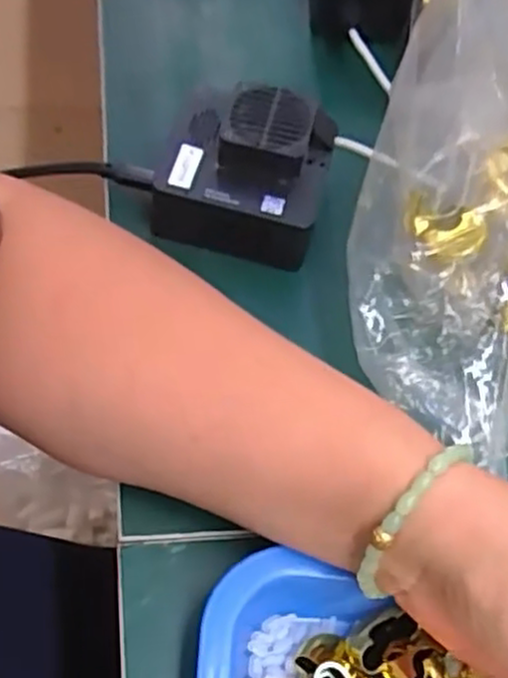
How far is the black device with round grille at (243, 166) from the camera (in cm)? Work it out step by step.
Edges: (267, 84), (224, 254)
True size ≈ 8.5 cm
Size in pixels = sqrt((267 - 224)^2 + (254 - 84)^2) = 175 px
Focal length ≈ 740 px
Distance = focal length * true size / size in pixels = 740 * 8.5 / 175 = 35.9 cm
